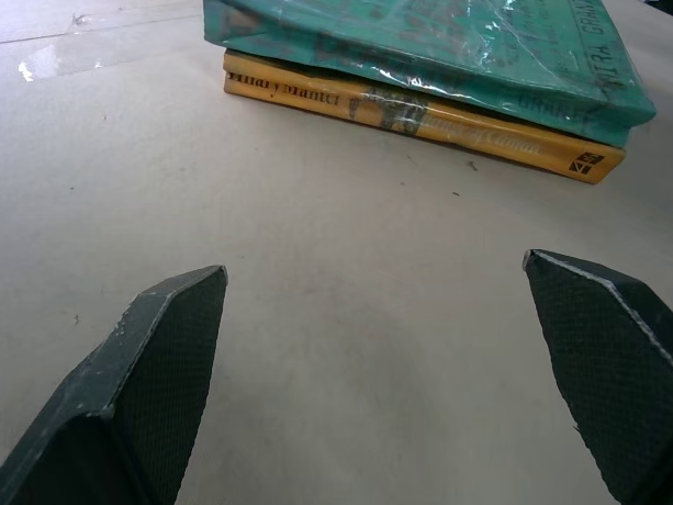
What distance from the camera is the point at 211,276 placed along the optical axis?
93 millimetres

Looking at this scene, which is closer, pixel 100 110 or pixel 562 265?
pixel 562 265

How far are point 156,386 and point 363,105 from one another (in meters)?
0.206

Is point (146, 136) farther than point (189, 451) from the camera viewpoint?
Yes

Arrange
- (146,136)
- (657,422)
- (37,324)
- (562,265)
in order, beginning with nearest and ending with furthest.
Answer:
(657,422), (562,265), (37,324), (146,136)

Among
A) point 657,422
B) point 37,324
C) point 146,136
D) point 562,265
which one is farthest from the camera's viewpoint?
point 146,136

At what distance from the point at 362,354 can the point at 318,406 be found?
0.97 inches

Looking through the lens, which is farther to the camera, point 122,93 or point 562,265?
point 122,93

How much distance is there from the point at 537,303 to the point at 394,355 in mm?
63

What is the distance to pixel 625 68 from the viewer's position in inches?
9.75

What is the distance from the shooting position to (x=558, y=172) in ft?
0.838

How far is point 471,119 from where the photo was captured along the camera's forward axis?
23.8 cm

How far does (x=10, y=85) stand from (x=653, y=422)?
281 millimetres

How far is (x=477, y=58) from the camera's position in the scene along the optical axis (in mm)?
226

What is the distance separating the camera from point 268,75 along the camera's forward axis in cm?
23.4

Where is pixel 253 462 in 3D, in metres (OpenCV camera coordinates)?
(-0.023, 0.058, 0.118)

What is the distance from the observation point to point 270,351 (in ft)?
0.468

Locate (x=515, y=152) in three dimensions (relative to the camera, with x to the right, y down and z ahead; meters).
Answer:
(0.103, -0.058, 0.249)

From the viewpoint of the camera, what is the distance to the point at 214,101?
23.6cm

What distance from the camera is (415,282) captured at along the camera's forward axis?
0.175 metres

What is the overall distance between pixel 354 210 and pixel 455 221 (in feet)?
0.164

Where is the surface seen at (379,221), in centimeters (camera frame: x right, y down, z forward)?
(1.9, -1.4, 19.7)

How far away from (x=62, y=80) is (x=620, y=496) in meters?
0.278
